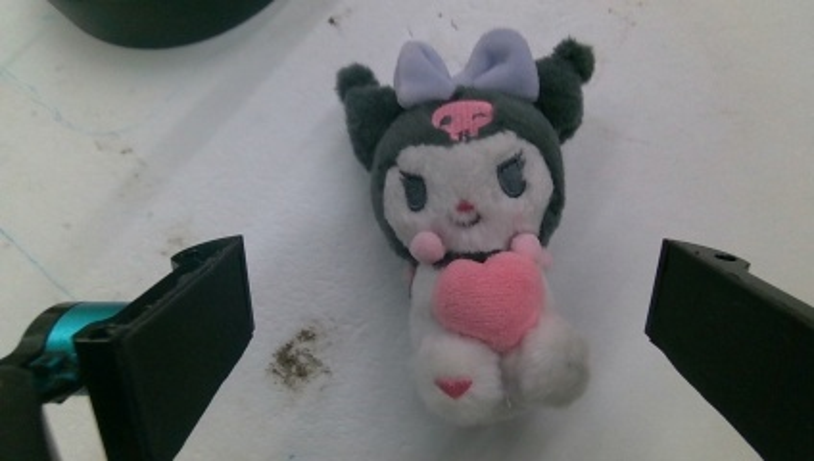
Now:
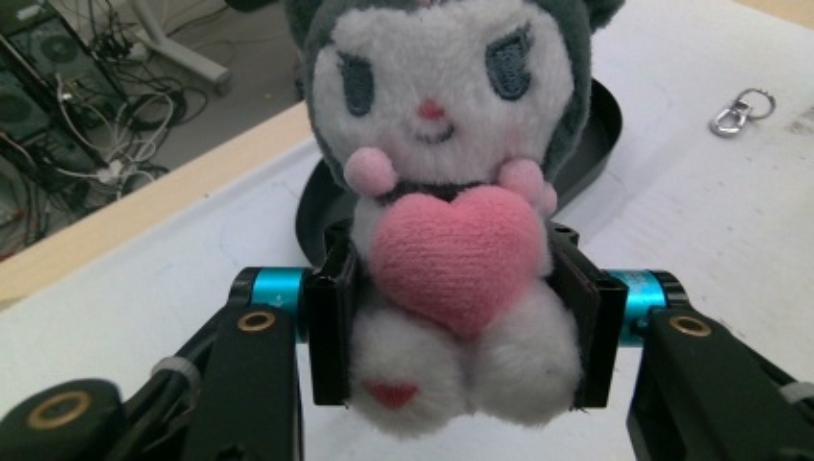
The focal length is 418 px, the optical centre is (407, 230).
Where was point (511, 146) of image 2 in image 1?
moved
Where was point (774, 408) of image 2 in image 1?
on the gripper
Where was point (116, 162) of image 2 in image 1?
out of view
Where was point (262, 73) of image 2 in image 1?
out of view
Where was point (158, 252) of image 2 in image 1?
out of view
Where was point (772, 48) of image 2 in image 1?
out of view
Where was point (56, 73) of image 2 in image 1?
out of view
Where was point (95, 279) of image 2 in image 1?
out of view
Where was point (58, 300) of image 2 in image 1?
out of view
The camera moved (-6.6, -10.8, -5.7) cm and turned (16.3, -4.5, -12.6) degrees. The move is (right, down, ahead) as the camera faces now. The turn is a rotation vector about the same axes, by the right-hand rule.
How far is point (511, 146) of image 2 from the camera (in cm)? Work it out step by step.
In image 1: it moved, so can't triangulate
Depth by eye: about 7.8 cm
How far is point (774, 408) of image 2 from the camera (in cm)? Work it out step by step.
In image 1: it moves with the camera, so can't triangulate
Depth by eye: about 5.3 cm
